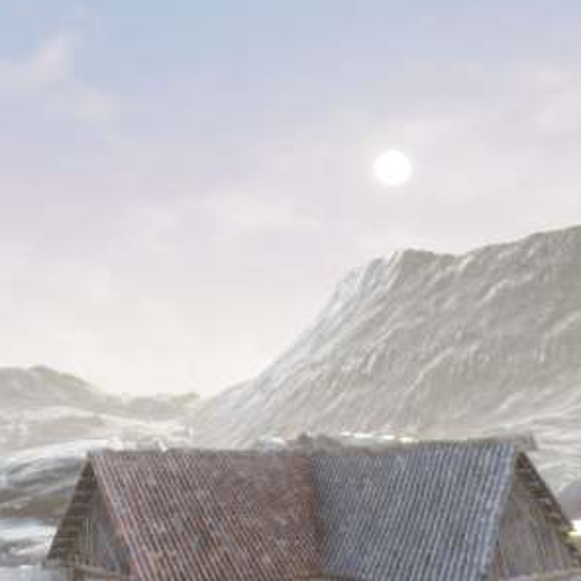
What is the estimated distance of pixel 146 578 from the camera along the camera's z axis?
1469 cm

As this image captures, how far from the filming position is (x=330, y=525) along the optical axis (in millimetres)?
19132

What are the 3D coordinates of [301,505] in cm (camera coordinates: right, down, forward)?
(-1, 619, 1984)

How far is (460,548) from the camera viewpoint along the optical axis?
52.3ft

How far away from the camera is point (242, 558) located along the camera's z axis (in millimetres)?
16716

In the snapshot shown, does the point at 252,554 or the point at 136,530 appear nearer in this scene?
the point at 136,530

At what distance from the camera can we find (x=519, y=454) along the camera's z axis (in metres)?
17.4

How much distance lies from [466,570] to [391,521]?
8.95 ft

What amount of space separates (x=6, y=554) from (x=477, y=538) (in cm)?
1813

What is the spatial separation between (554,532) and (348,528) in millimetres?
4914

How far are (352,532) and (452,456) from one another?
3.34 meters

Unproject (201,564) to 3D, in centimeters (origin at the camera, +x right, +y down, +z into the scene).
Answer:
(-236, 646, 1585)

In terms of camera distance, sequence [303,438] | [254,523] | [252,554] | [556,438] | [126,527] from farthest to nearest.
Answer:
1. [556,438]
2. [303,438]
3. [254,523]
4. [252,554]
5. [126,527]

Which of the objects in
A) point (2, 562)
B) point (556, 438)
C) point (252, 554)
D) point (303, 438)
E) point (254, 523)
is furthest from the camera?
point (556, 438)

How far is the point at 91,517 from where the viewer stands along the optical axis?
17921 millimetres

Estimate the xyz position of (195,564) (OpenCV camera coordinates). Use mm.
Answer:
(-2501, 6461, 15816)

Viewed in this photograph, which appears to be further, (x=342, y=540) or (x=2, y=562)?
(x=2, y=562)

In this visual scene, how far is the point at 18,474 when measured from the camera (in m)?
32.3

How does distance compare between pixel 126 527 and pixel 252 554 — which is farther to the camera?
pixel 252 554

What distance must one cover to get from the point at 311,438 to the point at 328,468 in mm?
18612

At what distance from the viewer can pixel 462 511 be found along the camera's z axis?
1665 centimetres

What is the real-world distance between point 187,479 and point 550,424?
219 ft

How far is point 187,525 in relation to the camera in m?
16.7
